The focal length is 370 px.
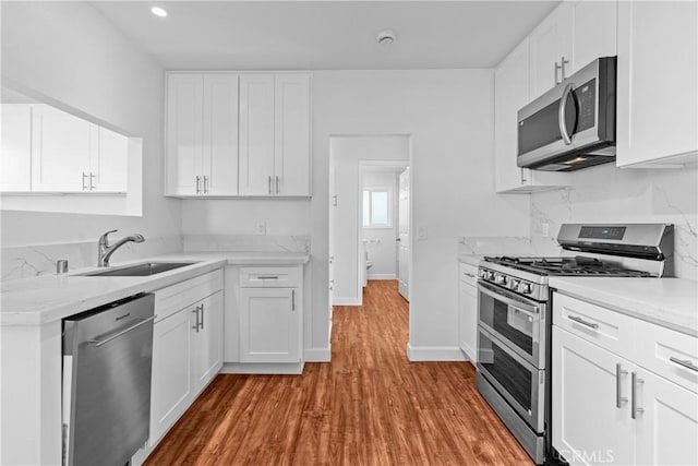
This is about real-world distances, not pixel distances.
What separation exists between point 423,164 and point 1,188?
10.8 ft

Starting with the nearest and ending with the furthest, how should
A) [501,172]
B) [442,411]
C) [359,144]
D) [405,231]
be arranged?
[442,411] < [501,172] < [359,144] < [405,231]

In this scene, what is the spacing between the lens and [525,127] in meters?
2.54

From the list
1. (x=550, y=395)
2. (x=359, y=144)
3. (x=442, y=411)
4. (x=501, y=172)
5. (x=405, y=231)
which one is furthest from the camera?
(x=405, y=231)

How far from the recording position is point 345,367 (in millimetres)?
3176

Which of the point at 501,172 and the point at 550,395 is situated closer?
the point at 550,395

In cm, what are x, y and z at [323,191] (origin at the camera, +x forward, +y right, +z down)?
(339, -23, -38)

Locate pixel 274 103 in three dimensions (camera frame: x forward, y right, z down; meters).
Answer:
(3.30, -0.66, -1.15)

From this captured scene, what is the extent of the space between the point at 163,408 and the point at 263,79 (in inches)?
104

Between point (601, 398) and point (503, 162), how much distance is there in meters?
2.11

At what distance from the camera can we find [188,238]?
3592mm

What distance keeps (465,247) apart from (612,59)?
184 cm

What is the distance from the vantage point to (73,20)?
7.35 feet

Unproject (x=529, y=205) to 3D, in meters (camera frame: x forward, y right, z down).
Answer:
(3.35, 1.62, -0.24)

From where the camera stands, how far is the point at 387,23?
2572 mm

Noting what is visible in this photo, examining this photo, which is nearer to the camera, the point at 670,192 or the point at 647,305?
the point at 647,305

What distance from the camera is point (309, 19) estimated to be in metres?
2.51

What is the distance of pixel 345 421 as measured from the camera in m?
2.28

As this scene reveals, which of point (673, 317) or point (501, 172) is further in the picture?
point (501, 172)

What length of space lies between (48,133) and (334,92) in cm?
224

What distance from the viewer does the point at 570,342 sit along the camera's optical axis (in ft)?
5.54

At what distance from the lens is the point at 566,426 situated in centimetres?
171

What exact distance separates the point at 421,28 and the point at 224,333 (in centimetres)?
271
